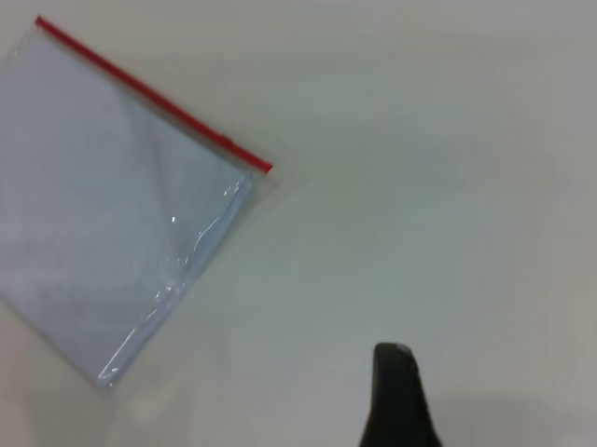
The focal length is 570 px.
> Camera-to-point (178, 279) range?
483 mm.
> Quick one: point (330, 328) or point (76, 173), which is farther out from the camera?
Point (76, 173).
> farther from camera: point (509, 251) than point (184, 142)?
No.
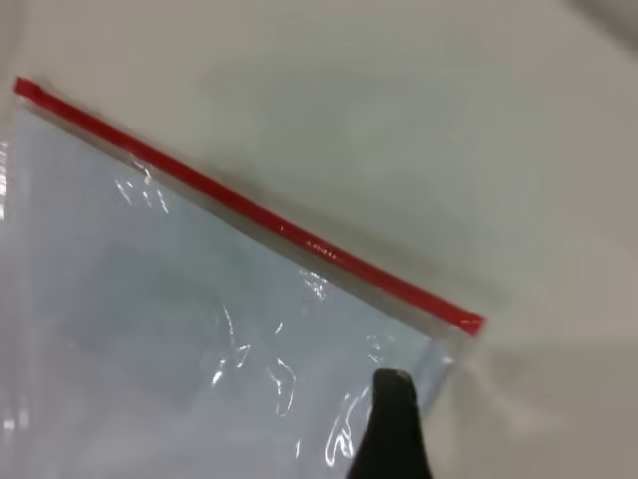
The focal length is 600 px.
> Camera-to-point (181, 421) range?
332 mm.
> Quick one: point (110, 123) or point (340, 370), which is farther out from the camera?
Point (110, 123).
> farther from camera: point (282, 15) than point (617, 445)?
Yes.
